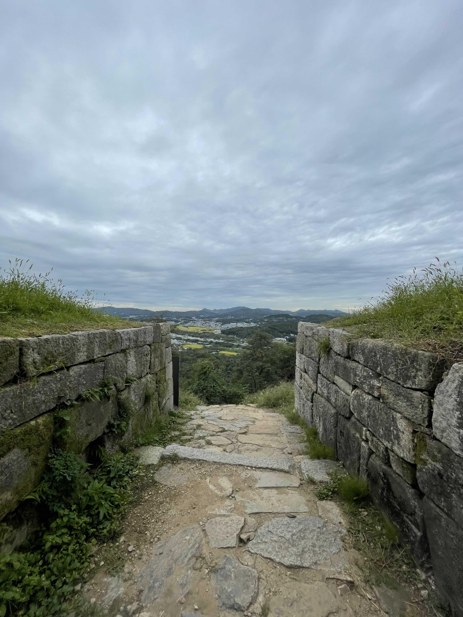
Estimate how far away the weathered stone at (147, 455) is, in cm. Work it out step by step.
Opposite edges: (134, 451), (164, 449)
True size ≈ 39.1 cm
Size in pixels = √((164 − 134)² + (451 − 449)²) = 30 px
Focal length ≈ 290 px
Distance = focal length × true size ÷ size in pixels = 290 × 39.1 ÷ 30 = 378.0 cm
